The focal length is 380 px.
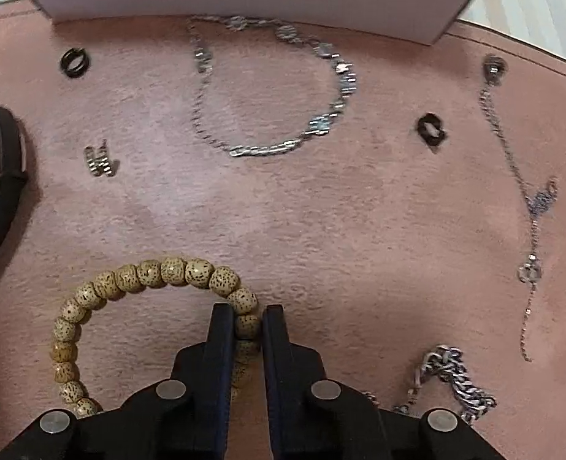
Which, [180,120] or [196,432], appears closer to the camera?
[196,432]

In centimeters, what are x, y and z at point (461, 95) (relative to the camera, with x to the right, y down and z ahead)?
(8.1, -5.9, 14.9)

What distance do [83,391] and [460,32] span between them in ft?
0.759

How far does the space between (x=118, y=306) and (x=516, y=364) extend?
0.559ft

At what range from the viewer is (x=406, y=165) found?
0.468ft

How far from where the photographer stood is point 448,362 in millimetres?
135

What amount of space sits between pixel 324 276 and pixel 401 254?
0.031 meters

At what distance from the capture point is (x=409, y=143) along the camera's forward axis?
0.144 metres

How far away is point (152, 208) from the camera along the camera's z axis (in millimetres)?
133

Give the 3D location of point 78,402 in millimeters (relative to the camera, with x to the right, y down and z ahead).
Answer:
(-76, 67, 119)

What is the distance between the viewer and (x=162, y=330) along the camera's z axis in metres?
0.129

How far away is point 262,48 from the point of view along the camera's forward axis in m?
0.142

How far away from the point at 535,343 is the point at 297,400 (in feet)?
0.437

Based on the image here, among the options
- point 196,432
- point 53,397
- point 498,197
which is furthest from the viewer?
point 498,197

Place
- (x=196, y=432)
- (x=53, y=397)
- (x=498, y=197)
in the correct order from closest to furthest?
1. (x=196, y=432)
2. (x=53, y=397)
3. (x=498, y=197)

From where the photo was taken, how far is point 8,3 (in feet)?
0.440

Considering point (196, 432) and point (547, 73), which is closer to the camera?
point (196, 432)

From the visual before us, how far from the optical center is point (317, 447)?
0.065m

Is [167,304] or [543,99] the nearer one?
[167,304]

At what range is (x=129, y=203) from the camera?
0.132m

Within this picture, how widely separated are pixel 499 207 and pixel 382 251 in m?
0.060

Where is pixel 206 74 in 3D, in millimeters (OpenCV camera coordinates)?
(-30, -62, 139)

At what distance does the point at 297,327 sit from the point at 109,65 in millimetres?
129
